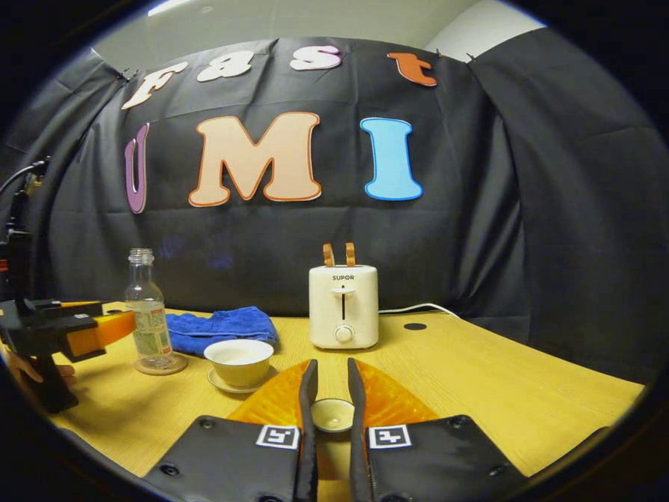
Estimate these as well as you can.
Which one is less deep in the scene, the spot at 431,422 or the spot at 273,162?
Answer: The spot at 431,422.
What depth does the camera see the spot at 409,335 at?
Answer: 46.6 centimeters.
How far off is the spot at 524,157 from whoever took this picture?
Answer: 52.0 centimeters.
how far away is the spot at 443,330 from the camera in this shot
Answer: 47.4 centimeters.
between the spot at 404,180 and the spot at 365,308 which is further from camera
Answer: The spot at 404,180.
